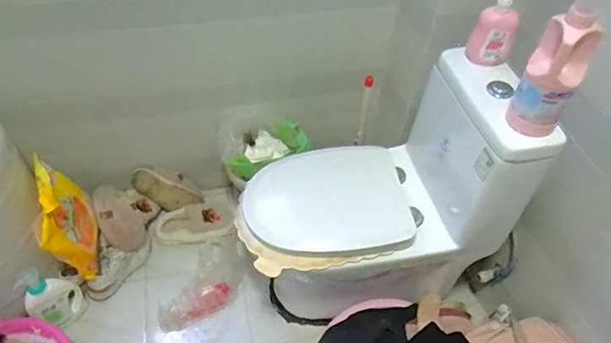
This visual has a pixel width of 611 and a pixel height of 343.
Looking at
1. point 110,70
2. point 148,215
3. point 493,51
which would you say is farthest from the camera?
point 148,215

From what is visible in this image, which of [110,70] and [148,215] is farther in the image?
[148,215]

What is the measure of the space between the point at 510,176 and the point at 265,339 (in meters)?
0.837

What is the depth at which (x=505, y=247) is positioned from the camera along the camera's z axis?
53.68 inches

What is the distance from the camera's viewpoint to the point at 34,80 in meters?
1.322

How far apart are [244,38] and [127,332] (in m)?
0.922

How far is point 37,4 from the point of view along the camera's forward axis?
1.149m

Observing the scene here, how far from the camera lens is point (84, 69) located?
1341 mm

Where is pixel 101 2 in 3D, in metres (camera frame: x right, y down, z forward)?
(-0.505, -0.416, 1.198)

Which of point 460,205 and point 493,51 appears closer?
point 493,51

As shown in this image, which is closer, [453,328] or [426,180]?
[453,328]

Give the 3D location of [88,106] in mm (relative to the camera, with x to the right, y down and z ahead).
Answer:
(-641, -190, 1423)

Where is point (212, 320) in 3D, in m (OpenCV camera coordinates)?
(-0.281, 0.452, 1.445)

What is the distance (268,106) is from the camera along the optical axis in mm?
1495

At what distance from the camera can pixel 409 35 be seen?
129.2 cm

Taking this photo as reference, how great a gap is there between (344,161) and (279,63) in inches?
14.09

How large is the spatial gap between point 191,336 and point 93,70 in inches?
32.20

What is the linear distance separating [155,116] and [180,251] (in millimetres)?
438

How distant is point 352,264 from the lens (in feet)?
3.782

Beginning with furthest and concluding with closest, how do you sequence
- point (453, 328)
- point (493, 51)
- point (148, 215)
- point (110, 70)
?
point (148, 215) → point (110, 70) → point (453, 328) → point (493, 51)

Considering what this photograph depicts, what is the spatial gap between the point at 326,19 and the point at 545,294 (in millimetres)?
910

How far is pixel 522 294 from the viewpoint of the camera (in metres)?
1.299

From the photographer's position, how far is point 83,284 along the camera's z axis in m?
1.448
